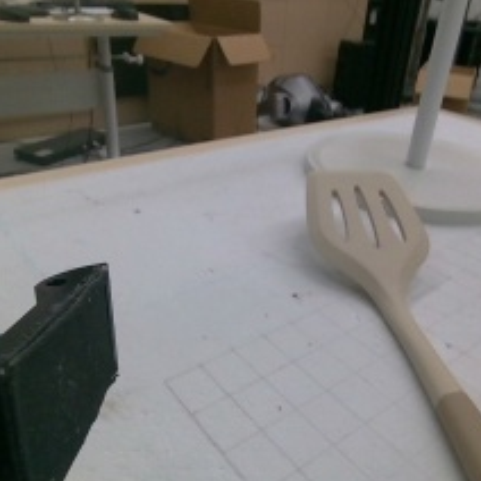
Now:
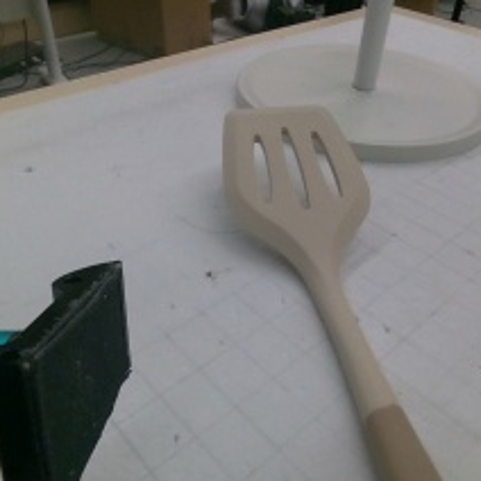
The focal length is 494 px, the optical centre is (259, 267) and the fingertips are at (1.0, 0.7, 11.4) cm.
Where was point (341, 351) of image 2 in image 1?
[412, 355]
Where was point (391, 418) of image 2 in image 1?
[460, 401]
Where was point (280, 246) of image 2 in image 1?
[355, 275]
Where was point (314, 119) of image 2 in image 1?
[380, 180]
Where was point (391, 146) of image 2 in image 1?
[441, 210]
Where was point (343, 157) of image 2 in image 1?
[406, 211]
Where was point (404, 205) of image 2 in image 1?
[456, 256]
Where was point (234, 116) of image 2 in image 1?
[316, 174]
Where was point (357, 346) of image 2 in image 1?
[426, 350]
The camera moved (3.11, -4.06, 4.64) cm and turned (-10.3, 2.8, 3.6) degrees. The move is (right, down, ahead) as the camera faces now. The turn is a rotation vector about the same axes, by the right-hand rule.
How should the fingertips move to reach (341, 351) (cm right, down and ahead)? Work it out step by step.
In image 1: (412, 355)
Lens distortion: small
Corrected for the turn = (412, 355) rotated by (10.3, -2.8, -3.6) degrees = (386, 256)
Shift in y = 256 - 351 = -95 px
Pixels from centre = 256 - 267 = -11 px
Depth = (focal length · move down - pixels from centre · move ahead) / shift = (494 · (-4.06) - (-11) · 4.64) / (-95) = (-2005.64 - (-51.04)) / (-95) = -1954.6 / (-95) = 20.6 cm
Right of the camera = (x - centre x) · depth / focal length = (341 - 259) · 20.6 / 494 = 3.4 cm
Down from the camera = (y - centre y) · depth / focal length = (351 - 267) · 20.6 / 494 = 3.5 cm
From the fingertips = (right, down, depth) - fingertips = (3.4, 3.5, 20.6) - (1.0, 0.7, 11.4) = (2.4, 2.8, 9.2) cm
Is that point where the fingertips would close? no
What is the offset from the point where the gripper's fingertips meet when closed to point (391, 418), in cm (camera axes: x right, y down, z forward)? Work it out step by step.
In image 1: (460, 401)
Lens distortion: small
Corrected for the turn = (460, 401) rotated by (10.3, -2.8, -3.6) degrees = (432, 296)
Shift in y = 296 - 418 = -122 px
Pixels from centre = 296 - 267 = 29 px
Depth = (focal length · move down - pixels from centre · move ahead) / shift = (494 · (-4.06) - 29 · 4.64) / (-122) = (-2005.64 - 134.56) / (-122) = -2140.2 / (-122) = 17.5 cm
Right of the camera = (x - centre x) · depth / focal length = (391 - 259) · 17.5 / 494 = 4.7 cm
Down from the camera = (y - centre y) · depth / focal length = (418 - 267) · 17.5 / 494 = 5.3 cm
From the fingertips = (right, down, depth) - fingertips = (4.7, 5.3, 17.5) - (1.0, 0.7, 11.4) = (3.7, 4.6, 6.1) cm
Is that point where the fingertips would close? no
